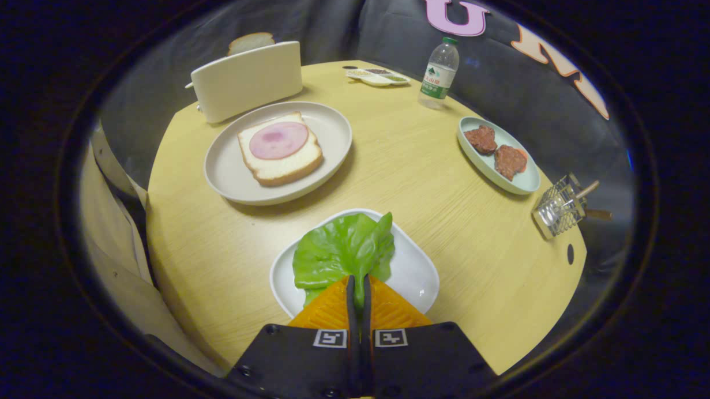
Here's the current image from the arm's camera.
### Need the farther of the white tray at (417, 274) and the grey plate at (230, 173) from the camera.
The grey plate

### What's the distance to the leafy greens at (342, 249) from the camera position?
152 mm

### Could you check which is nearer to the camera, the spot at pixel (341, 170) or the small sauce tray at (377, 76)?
The spot at pixel (341, 170)

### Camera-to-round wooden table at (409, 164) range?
251 mm

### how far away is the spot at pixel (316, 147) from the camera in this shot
224 mm

